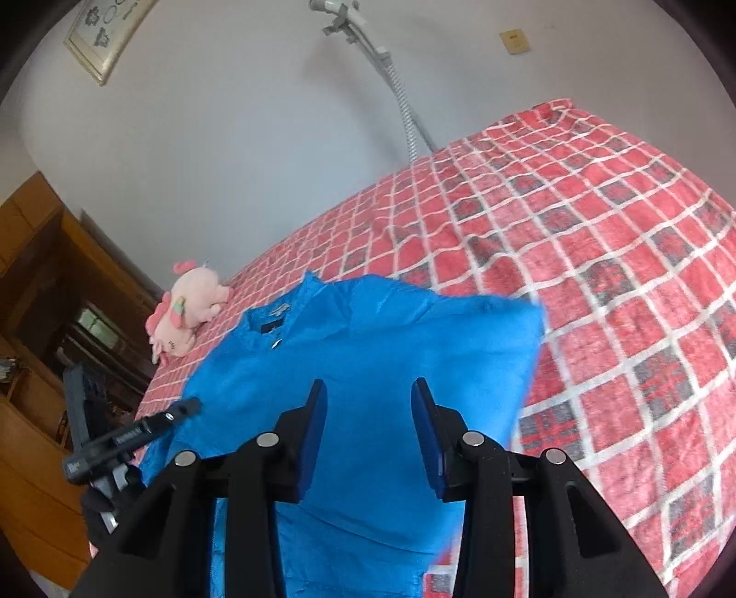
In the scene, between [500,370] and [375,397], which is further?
[375,397]

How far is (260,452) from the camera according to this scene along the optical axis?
0.233ft

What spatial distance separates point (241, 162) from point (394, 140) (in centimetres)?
65.8

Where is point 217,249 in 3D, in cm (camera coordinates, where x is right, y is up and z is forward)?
(-83.7, 35.7, 138.2)

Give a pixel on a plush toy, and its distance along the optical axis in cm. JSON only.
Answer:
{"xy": [189, 313], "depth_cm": 67.9}

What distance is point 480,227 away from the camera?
31.3 centimetres

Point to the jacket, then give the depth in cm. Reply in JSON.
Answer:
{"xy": [368, 368], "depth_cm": 24.1}

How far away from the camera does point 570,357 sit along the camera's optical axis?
0.552 ft

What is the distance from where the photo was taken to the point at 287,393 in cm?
29.4

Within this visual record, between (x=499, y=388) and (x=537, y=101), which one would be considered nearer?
(x=499, y=388)

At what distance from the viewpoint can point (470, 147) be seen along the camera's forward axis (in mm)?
477

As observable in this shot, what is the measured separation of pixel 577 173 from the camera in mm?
264

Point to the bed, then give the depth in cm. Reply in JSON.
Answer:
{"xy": [598, 276], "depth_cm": 18.5}

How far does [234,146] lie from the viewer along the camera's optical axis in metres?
0.95

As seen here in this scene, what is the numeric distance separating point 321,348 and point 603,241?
317mm

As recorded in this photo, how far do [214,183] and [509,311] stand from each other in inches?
53.93

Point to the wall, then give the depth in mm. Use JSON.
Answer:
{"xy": [230, 115], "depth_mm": 844}

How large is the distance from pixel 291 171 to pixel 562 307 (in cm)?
115.3

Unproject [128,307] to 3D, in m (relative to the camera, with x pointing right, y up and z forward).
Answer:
(-1.947, 0.052, 1.678)

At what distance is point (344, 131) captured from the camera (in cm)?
91.8

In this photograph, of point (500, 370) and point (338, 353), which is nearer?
point (500, 370)
